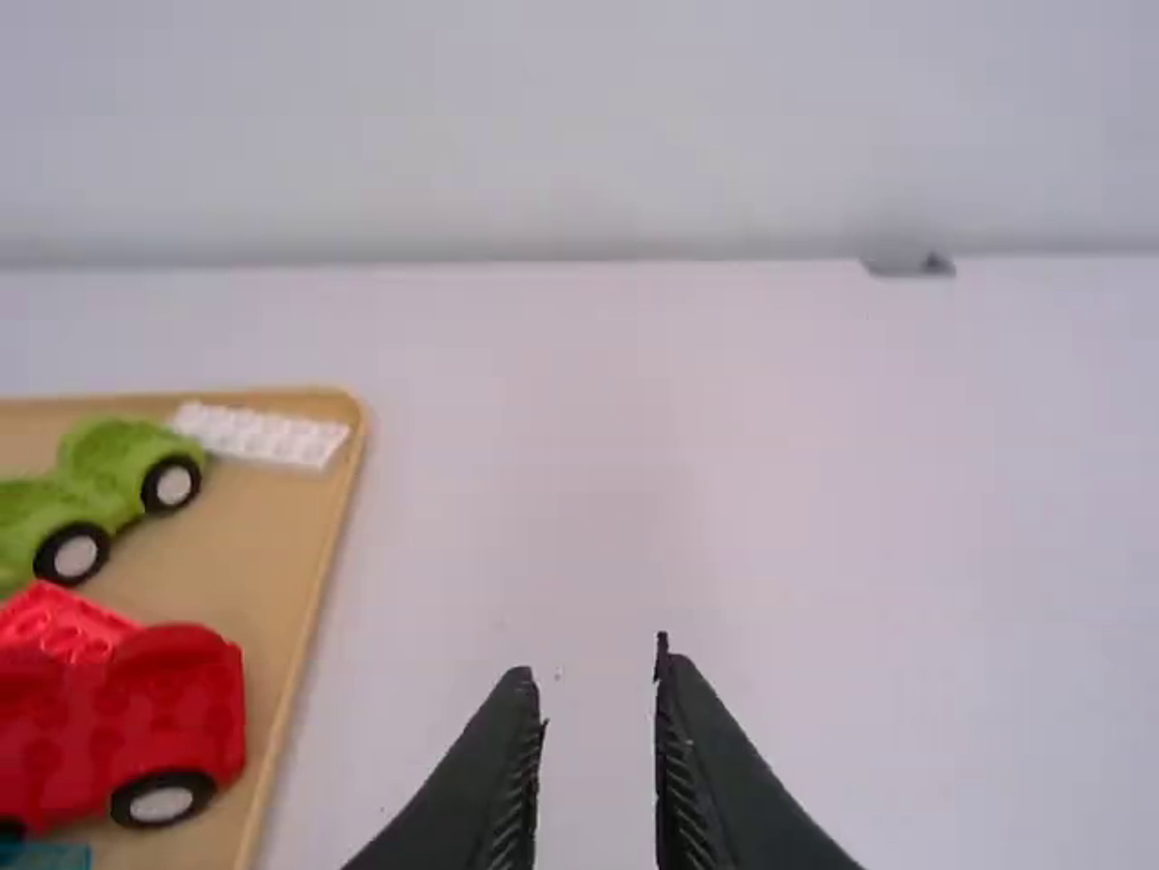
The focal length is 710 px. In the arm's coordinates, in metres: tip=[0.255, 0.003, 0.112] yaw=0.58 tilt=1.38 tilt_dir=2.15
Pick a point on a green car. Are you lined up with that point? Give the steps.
Green car: at (122, 470)
Spot straight below the gripper: below the image
Error right in the image ~ -0.213 m
Error up in the image ~ 0.187 m
Image right, in the arm's axes = (cos(yaw), sin(yaw)) = (cos(0.58), sin(0.58)) = (0.836, 0.548)
Image up, in the arm's axes = (-sin(yaw), cos(yaw)) = (-0.548, 0.836)
Move = error right * image right + error up * image up = -0.213 * (0.836, 0.548) + 0.187 * (-0.548, 0.836) = (-0.281, 0.040) m
Goal = tip + move = (0.255, 0.003) + (-0.281, 0.040) = (-0.026, 0.043) m
Length of the move = sqrt((-0.281)**2 + 0.040**2) = 0.284 m
Lined up (within 0.02 m)? 0.284 >= 0.02, so no
